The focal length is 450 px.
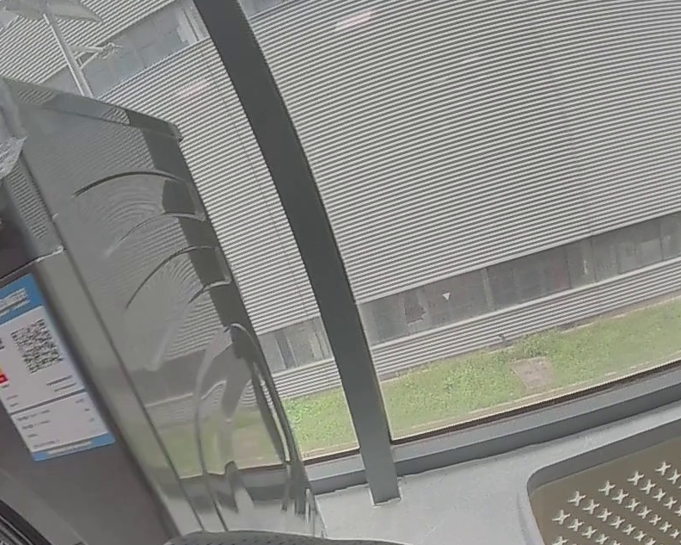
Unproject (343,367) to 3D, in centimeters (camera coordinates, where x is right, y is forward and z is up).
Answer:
(1.0, 90.2, -18.5)

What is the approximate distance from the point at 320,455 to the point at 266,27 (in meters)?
1.006

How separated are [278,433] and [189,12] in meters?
0.828

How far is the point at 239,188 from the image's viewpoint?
93.7 centimetres

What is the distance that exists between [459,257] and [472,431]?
0.407 meters

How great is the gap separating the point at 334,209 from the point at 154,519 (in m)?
0.836

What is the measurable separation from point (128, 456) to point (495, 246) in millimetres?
960

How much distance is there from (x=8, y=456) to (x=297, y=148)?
710 mm

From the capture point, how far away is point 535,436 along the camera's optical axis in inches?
40.86

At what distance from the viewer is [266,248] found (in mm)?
967

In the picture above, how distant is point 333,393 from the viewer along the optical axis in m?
1.063

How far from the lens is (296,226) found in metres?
0.845

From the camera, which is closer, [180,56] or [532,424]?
[180,56]

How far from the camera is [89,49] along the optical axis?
85.8 cm

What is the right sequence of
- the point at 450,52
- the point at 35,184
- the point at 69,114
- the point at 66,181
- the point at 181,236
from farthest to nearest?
the point at 450,52, the point at 181,236, the point at 69,114, the point at 66,181, the point at 35,184

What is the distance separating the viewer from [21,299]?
7.86 inches

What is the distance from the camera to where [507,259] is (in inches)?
41.45

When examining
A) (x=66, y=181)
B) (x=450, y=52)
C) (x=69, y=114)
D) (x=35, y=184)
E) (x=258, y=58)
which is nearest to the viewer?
(x=35, y=184)

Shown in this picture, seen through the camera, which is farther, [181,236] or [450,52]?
[450,52]

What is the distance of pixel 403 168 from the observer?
1002 millimetres

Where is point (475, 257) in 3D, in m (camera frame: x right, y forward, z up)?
(0.301, 1.048, 0.038)

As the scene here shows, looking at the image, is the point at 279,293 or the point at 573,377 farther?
the point at 573,377

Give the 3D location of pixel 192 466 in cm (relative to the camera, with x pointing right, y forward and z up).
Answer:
(-10.0, 28.4, -13.6)
